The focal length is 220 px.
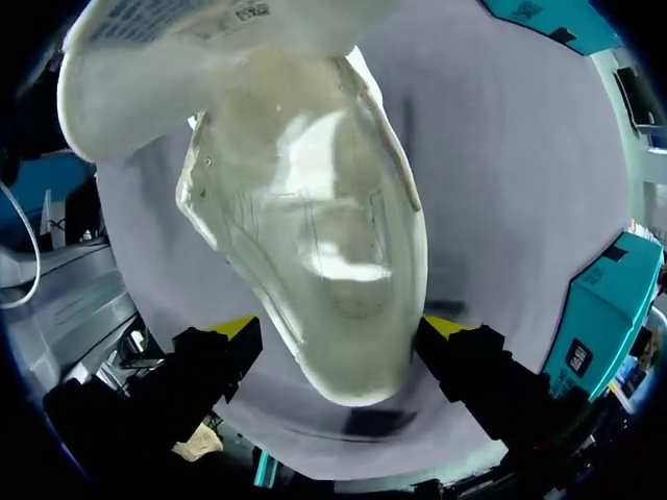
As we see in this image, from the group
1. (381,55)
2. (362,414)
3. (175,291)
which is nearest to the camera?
(381,55)

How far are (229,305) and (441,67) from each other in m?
0.31

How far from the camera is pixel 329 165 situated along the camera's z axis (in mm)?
142

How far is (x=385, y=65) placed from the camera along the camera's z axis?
0.464 feet

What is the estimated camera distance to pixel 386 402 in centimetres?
22.9

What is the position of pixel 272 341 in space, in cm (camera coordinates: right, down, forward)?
(-6.9, 10.8, 20.9)

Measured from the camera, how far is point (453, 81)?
14.0 cm

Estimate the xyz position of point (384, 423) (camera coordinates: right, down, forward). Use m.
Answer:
(0.071, 0.282, 0.245)

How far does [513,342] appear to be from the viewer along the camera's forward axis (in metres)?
0.20

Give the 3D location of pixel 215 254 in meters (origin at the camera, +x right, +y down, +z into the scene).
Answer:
(-0.118, 0.015, 0.189)

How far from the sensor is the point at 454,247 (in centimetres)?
17.5

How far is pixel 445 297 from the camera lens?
0.19m

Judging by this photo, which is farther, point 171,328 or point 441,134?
point 171,328

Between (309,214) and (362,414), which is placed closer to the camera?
(309,214)

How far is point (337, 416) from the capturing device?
9.51 inches

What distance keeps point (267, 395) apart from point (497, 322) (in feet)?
1.01

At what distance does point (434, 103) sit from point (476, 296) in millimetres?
185

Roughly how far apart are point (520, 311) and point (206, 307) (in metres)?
0.37

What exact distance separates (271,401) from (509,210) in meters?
0.37

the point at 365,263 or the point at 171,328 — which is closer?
the point at 365,263

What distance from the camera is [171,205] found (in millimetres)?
179

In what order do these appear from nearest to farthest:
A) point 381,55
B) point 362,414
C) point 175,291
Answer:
point 381,55 → point 175,291 → point 362,414

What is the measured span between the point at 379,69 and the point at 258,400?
41.7cm
